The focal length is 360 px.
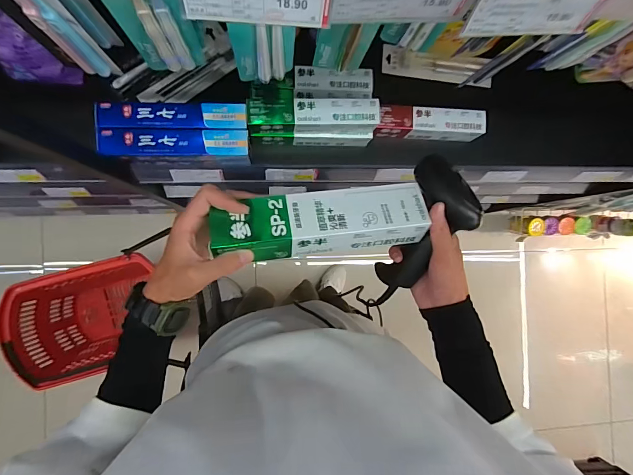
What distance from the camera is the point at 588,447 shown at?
163.6cm

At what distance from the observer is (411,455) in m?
0.261

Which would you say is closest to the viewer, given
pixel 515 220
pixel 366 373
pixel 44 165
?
pixel 366 373

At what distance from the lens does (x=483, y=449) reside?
293 mm

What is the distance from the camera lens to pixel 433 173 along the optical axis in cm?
39.4

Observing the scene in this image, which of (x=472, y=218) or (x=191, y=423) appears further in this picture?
(x=472, y=218)

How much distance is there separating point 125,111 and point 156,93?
0.424 feet

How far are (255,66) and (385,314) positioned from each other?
0.552 meters

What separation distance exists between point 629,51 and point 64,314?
1.589m

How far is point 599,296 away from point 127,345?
1957mm

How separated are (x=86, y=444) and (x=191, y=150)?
41.3cm

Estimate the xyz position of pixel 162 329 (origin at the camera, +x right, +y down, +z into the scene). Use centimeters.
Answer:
(-15.7, 9.4, 36.5)

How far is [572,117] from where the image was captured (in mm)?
833

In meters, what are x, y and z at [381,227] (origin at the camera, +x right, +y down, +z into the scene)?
(0.067, -0.010, 0.368)

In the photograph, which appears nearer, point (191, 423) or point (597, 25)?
point (191, 423)

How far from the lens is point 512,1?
245mm

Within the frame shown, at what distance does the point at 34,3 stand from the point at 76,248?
4.248 ft

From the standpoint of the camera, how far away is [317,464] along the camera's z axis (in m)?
0.248

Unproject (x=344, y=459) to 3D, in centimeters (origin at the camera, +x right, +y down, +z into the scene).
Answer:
(1.9, 15.7, 25.2)

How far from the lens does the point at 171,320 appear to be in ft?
1.208

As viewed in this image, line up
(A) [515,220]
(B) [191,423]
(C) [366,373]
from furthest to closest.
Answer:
(A) [515,220], (C) [366,373], (B) [191,423]

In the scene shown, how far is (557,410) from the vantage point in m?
1.809
